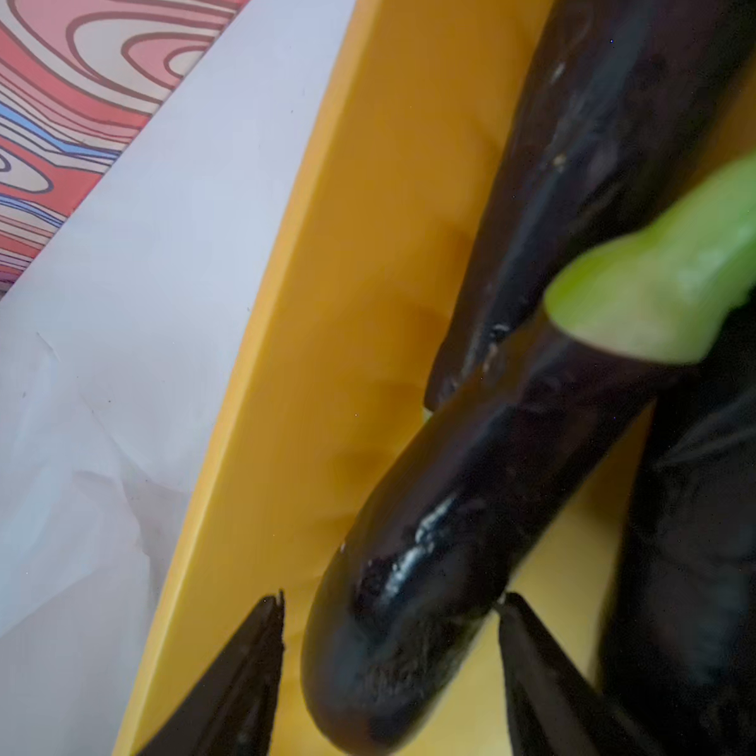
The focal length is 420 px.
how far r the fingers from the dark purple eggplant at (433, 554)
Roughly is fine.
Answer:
1 inch
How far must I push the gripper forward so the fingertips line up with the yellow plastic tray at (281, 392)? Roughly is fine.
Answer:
1 inch
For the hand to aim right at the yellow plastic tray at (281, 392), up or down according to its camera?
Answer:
Up
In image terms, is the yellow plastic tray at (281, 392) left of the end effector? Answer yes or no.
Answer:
Yes
